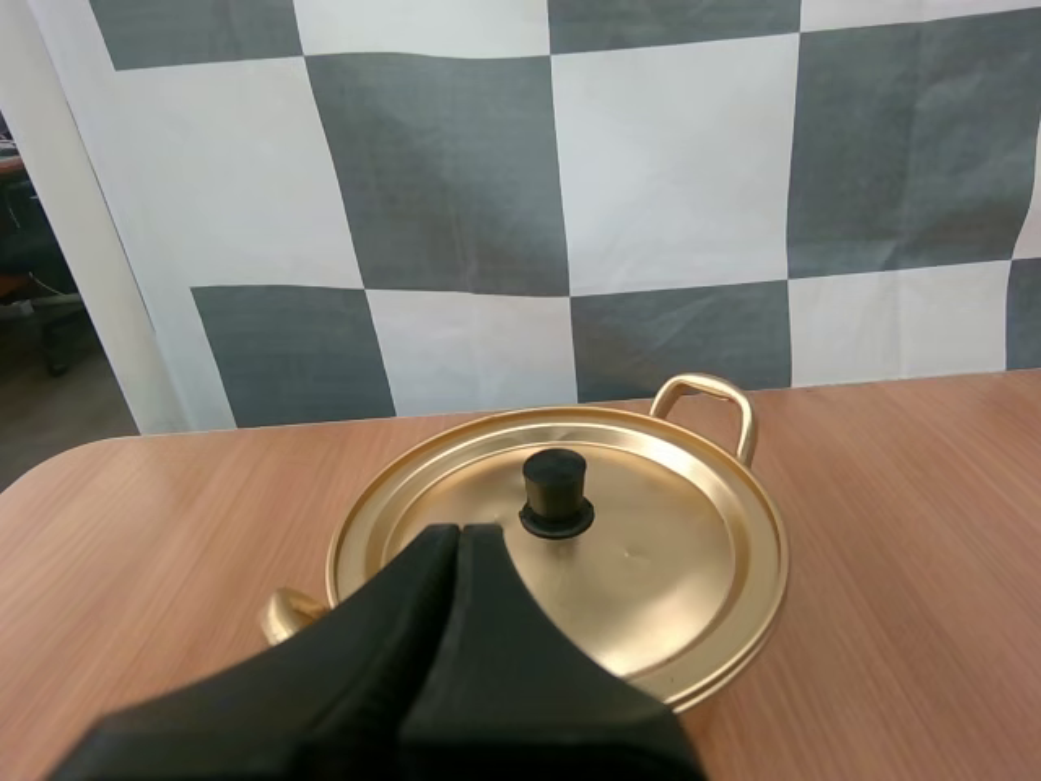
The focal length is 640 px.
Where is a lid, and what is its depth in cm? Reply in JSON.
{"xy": [662, 576], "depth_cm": 22.1}
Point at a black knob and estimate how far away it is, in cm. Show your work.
Pixel: (558, 511)
Endpoints: (557, 448), (557, 537)
Size in pixels = 537 - 448 = 89 px
Physical size ≈ 3.4 cm
Depth = focal length · physical size / size in pixels = 640 · 3.4 / 89 = 24.4 cm
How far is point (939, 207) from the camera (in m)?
0.428
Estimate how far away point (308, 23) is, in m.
0.396
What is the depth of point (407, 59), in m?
0.403
